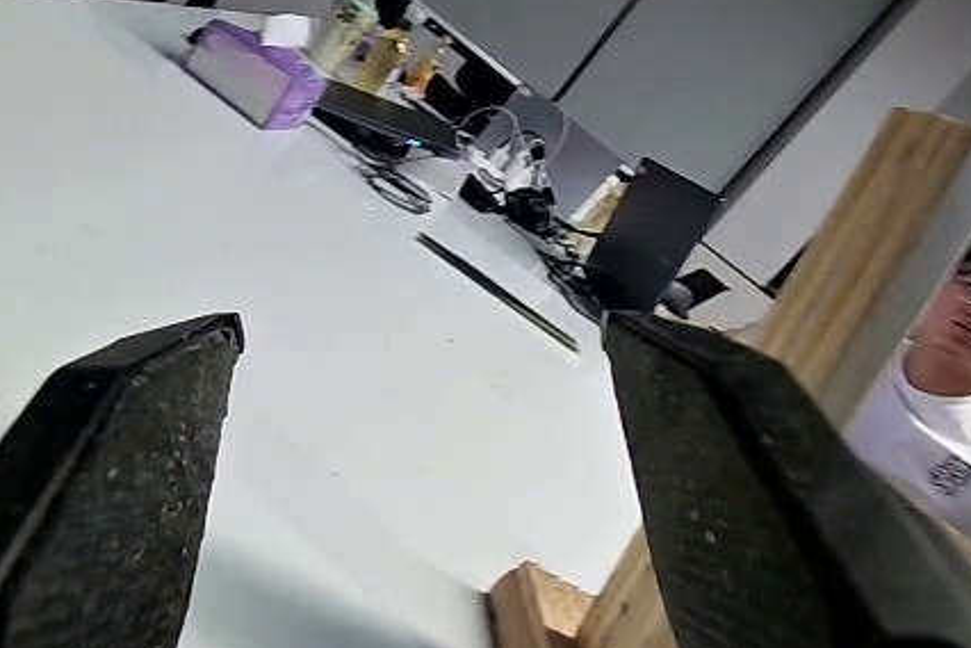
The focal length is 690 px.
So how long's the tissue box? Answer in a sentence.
The physical length of the tissue box comes to roughly 0.119m.
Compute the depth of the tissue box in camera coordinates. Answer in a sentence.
The camera is separated from the tissue box by 0.614m.
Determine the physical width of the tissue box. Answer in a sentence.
From the image, the width of the tissue box is estimated at 0.061m.
